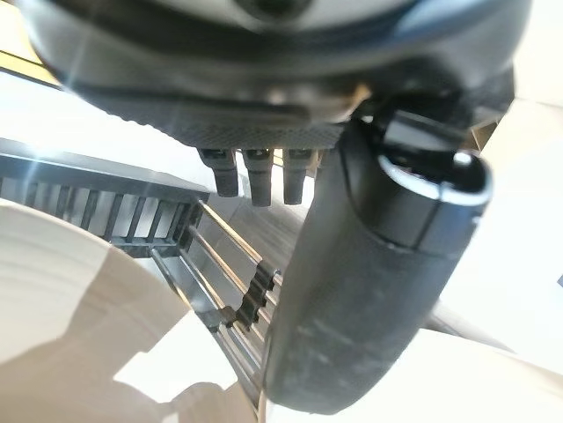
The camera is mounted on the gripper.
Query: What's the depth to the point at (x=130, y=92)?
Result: About 2.2 in.
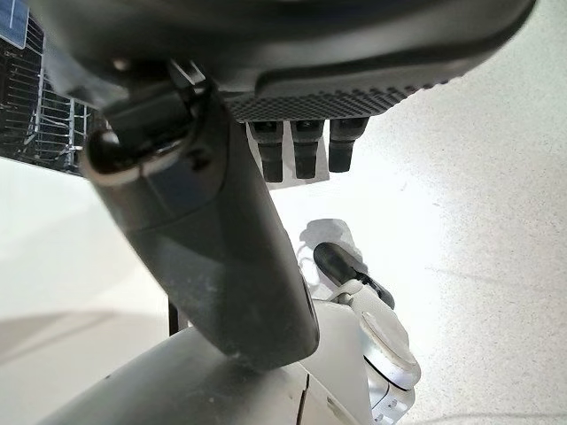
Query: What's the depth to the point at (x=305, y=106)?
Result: About 3.1 in.
